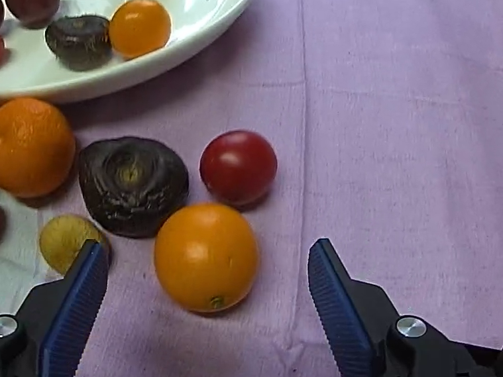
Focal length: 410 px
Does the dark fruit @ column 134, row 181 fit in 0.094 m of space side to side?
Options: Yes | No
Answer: Yes
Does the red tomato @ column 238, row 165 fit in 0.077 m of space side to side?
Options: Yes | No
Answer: Yes
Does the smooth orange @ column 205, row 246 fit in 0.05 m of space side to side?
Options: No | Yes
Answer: Yes
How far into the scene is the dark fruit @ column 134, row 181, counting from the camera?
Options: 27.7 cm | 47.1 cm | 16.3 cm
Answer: 16.3 cm
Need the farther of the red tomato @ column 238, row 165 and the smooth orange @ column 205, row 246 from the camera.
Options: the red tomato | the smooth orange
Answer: the red tomato
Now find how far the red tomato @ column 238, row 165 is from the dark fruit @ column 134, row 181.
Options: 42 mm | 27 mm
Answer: 42 mm
